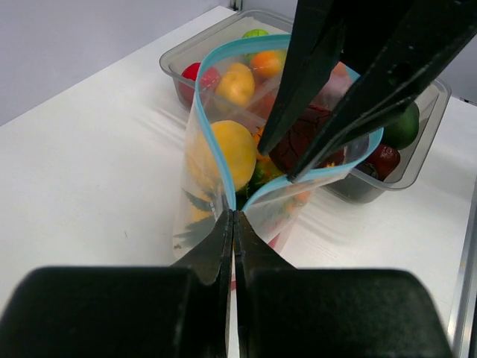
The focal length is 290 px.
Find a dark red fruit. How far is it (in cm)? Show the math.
Pixel: (384, 158)
Edges: (375, 169), (394, 149)
Size in pixels = sqrt((394 - 375)**2 + (169 - 149)**2) = 28 px
True size ~ 3.9 cm
Depth = focal length * true size / size in pixels = 290 * 3.9 / 28 = 40.4 cm
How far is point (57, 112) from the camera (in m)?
0.50
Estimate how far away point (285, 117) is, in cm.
16.0
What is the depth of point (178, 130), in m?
0.50
